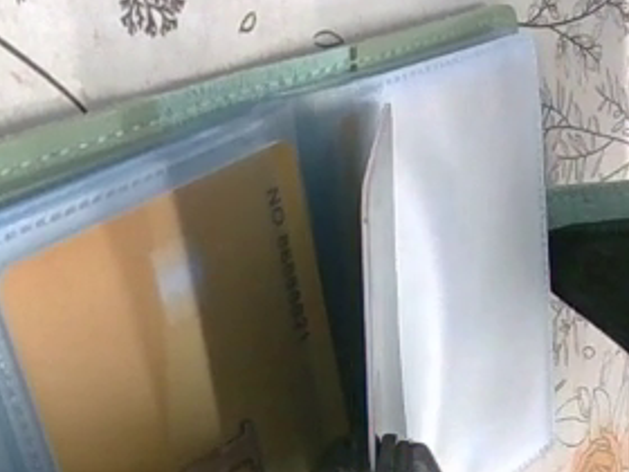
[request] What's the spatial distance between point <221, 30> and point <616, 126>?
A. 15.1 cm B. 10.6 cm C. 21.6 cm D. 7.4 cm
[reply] A
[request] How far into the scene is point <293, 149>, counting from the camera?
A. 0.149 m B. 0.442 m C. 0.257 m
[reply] A
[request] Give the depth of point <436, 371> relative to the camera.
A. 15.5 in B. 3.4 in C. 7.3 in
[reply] C
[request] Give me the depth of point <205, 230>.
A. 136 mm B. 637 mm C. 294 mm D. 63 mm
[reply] A
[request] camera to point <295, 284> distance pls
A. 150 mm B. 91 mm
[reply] A
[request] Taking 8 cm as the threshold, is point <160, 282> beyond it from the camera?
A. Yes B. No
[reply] A
